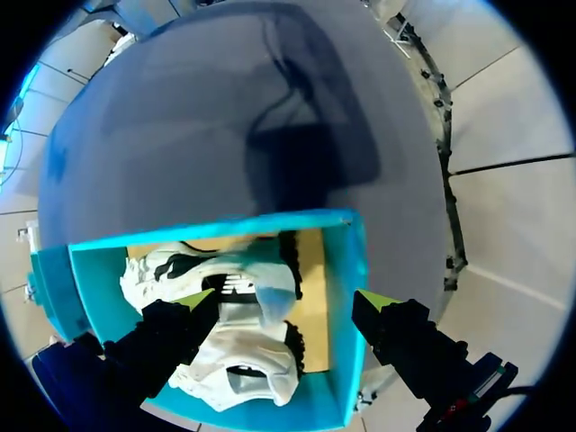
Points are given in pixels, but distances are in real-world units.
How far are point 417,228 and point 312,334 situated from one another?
239 mm

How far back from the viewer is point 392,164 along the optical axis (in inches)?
9.93

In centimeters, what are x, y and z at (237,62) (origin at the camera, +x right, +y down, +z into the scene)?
(-8.9, -28.8, 24.9)

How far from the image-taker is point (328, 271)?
244 millimetres

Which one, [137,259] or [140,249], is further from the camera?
[140,249]

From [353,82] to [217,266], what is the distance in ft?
1.118

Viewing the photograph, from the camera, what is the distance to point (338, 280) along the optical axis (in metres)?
0.183

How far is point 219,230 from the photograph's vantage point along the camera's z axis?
0.123 metres

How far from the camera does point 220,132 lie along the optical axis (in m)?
0.258

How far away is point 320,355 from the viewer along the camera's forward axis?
0.265 meters

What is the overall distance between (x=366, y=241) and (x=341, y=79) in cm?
26.9

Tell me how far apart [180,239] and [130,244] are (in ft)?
0.200

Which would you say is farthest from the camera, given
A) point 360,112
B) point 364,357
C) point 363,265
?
point 364,357

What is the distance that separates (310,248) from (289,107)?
0.695 feet

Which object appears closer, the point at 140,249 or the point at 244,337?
the point at 244,337

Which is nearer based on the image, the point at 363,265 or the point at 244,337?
the point at 363,265

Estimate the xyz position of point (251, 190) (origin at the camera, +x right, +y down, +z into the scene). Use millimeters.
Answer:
(-49, -42, 261)

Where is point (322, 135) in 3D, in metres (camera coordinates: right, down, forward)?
(0.053, -0.123, 0.254)

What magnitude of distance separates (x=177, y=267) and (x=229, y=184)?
5.31 inches

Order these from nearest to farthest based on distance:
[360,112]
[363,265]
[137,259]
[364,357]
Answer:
[363,265]
[137,259]
[360,112]
[364,357]

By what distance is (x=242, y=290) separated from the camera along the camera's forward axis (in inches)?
8.59

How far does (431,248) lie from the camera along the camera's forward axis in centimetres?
25.6

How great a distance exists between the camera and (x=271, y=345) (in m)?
0.217
